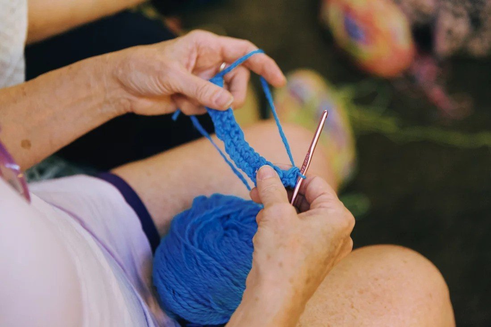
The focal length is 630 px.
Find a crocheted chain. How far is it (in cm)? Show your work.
Location: (238, 139)
Edges: (211, 78), (285, 186)
Size in the image = sqrt((285 - 211)^2 + (186 - 78)^2) = 131 px
Physical size: about 13.0 cm
Depth = focal length * physical size / size in the image = 630 * 13.0 / 131 = 62.5 cm
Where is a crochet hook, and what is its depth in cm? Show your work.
Location: (309, 156)
Edges: (292, 204), (326, 110)
Size in the image = sqrt((326 - 292)^2 + (204 - 110)^2) = 100 px
Physical size: about 9.1 cm
Depth = focal length * physical size / size in the image = 630 * 9.1 / 100 = 57.3 cm
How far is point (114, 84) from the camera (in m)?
0.657
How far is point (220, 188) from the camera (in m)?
0.670
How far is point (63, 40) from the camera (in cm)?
74.5
